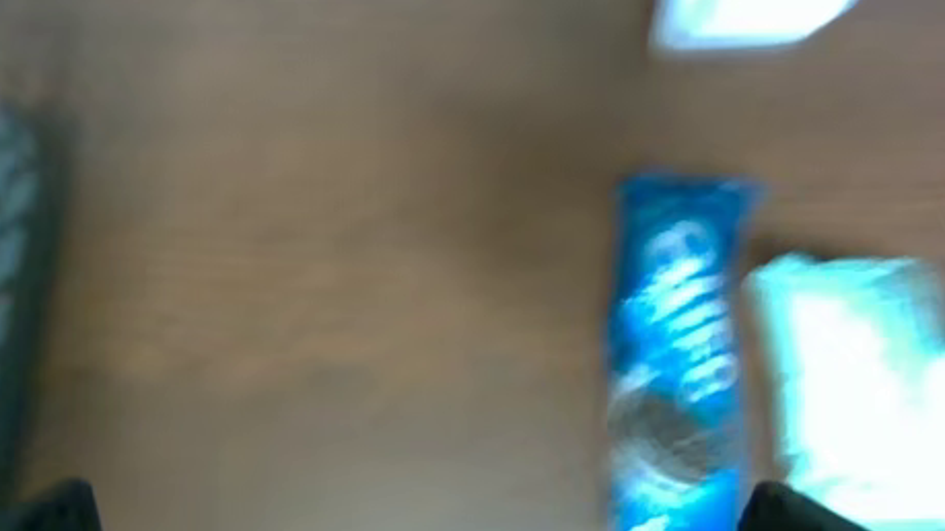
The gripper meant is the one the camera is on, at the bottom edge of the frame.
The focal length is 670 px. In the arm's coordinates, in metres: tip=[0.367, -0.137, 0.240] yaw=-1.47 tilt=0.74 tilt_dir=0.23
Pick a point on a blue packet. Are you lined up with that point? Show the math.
Blue packet: pixel (678, 406)
Going straight down, the gripper lands at: (469, 482)
Offset right in the image ≈ 0.097 m
Offset up in the image ≈ 0.034 m
Image right, in the arm's axes = (cos(yaw), sin(yaw)) = (cos(-1.47), sin(-1.47)) = (0.101, -0.995)
Image up, in the arm's axes = (-sin(yaw), cos(yaw)) = (0.995, 0.101)
Move = offset right × image right + offset up × image up = 0.097 × (0.101, -0.995) + 0.034 × (0.995, 0.101) = (0.044, -0.093) m
Goal = tip + move = (0.367, -0.137) + (0.044, -0.093) = (0.411, -0.230) m
Length of the move = √(0.044² + (-0.093)²) = 0.103 m
Lined up (within 0.02 m)? 0.103 ≥ 0.02, so no
